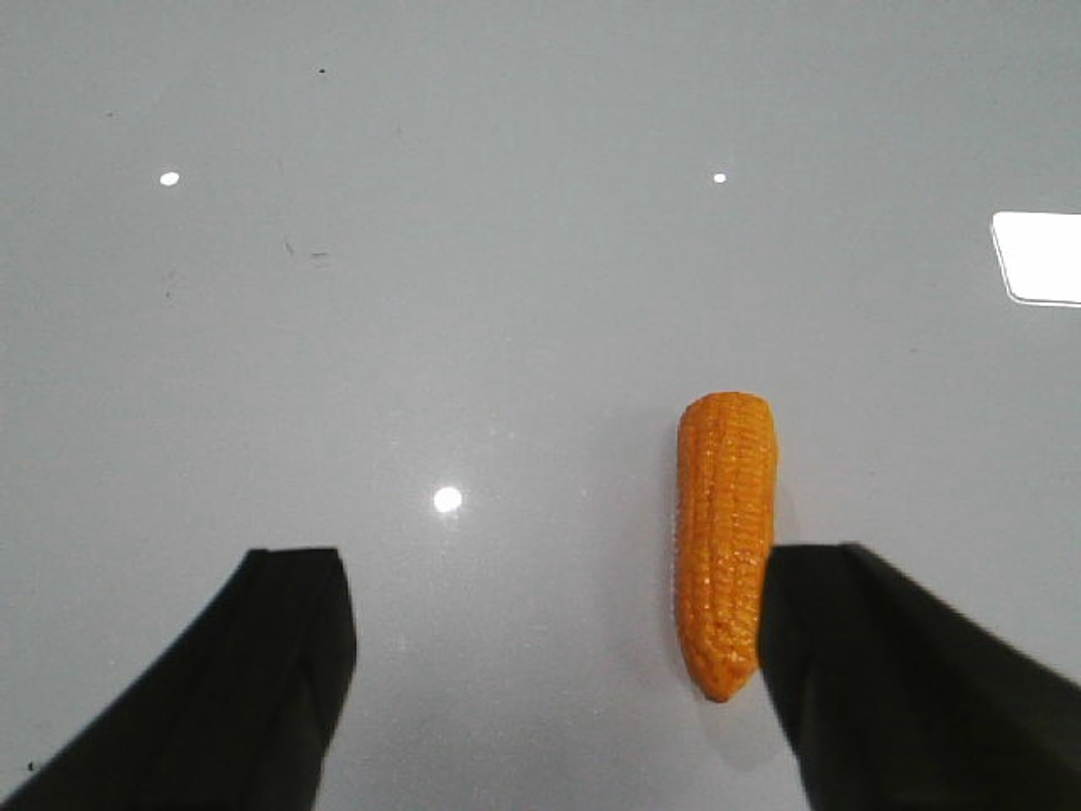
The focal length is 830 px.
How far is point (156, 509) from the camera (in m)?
0.406
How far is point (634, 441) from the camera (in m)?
0.413
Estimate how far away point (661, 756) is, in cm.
32.2
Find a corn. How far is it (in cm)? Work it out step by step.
Pixel: (723, 539)
Edge pixels: (720, 702), (730, 393)
Apparent span = sqrt((730 - 720)^2 + (702 - 393)^2) = 309 px
Actual span ≈ 13.1 cm
Depth = focal length * actual span / apparent span = 830 * 13.1 / 309 = 35.2 cm
